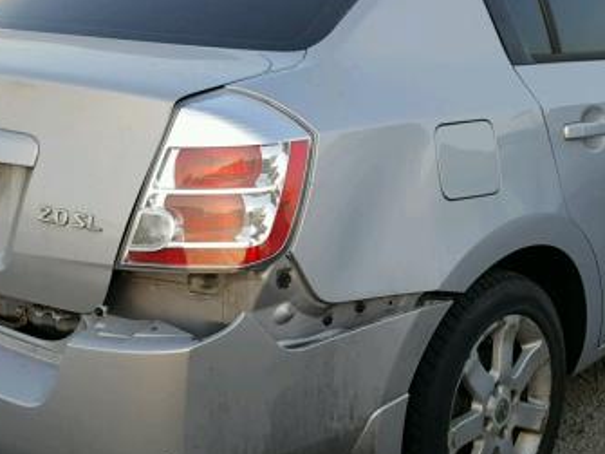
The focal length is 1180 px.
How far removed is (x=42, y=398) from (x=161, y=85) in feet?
2.18

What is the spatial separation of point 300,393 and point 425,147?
605 mm

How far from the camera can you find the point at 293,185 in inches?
90.8

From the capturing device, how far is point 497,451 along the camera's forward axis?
2.95m

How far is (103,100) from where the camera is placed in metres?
2.38

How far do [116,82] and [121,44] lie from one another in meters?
0.37

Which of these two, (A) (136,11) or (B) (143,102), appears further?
(A) (136,11)

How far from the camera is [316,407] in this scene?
241 centimetres

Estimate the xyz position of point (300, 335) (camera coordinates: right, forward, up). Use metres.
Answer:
(0.00, 2.35, -0.22)

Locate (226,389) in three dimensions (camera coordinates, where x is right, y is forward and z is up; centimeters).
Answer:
(-15, 228, -31)

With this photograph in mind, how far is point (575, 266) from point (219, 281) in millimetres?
1169

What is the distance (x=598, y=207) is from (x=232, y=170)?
48.5 inches

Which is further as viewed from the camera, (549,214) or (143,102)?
(549,214)

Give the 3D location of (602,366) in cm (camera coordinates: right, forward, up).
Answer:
(104, 407, -48)

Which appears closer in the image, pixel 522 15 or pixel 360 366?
pixel 360 366

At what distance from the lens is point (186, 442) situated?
227 cm

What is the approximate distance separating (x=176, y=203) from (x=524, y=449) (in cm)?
128

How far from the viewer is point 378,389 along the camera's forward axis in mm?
2514

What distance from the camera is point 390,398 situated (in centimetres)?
255

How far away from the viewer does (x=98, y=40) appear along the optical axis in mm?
2830

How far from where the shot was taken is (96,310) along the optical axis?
2367 mm
